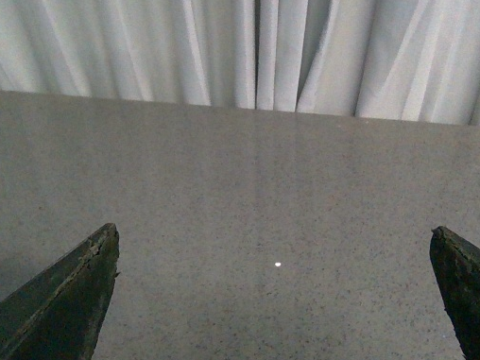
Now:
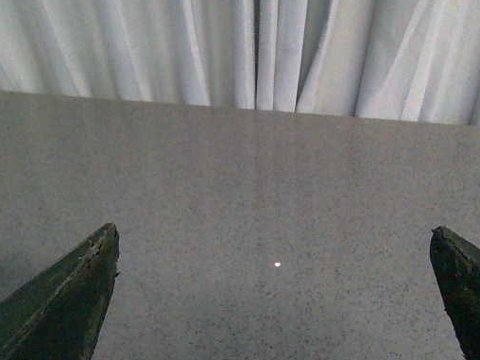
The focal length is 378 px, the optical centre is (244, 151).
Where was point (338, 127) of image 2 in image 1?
[339, 126]
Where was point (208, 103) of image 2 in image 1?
[208, 102]
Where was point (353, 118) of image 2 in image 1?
[354, 118]
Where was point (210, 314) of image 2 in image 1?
[210, 314]
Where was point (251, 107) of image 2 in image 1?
[252, 106]
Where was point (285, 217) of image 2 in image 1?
[286, 217]
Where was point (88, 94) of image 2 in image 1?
[88, 93]
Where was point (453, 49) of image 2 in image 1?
[453, 49]
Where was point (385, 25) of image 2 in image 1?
[385, 25]
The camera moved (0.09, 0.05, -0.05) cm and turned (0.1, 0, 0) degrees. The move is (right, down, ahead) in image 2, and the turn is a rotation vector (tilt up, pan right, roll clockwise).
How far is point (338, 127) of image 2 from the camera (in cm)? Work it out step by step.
Same point in image 1: (339, 126)
Lens distortion: small
With the camera's turn undone = (339, 126) rotated by (-0.1, 0, 0) degrees = (339, 127)
Shift in x = 339 - 338 = 1 px, too small to triangulate
Estimated depth ≈ 64.0 cm
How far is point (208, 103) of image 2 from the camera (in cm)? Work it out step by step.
Same point in image 1: (208, 102)
Lens distortion: small
With the camera's turn undone = (208, 102) rotated by (-0.1, 0, 0) degrees = (208, 103)
Shift in x = 208 - 208 = 0 px, too small to triangulate
Estimated depth ≈ 73.0 cm
